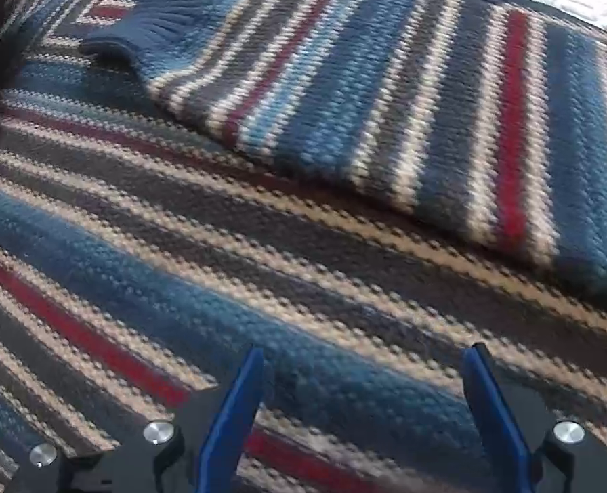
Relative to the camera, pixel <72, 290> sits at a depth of 0.176 metres.
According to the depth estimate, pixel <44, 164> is 0.209 metres from the camera.
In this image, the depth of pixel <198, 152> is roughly 0.192 metres.
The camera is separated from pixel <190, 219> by 0.179 metres.
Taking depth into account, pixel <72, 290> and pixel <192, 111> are 0.101 metres apart.
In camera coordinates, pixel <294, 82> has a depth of 0.185 metres.
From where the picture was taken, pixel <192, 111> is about 0.186 metres away.
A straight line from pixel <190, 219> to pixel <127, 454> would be 0.121 metres long.
